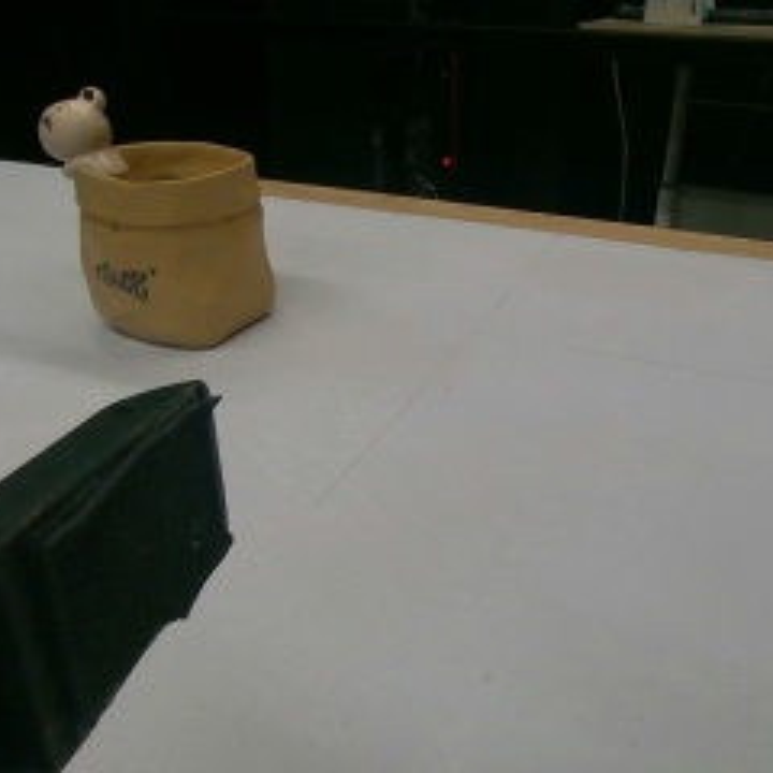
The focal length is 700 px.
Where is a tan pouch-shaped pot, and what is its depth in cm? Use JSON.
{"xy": [172, 243], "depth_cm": 28.9}
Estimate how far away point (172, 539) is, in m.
0.076
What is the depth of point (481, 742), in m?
0.160
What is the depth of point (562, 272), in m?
0.403
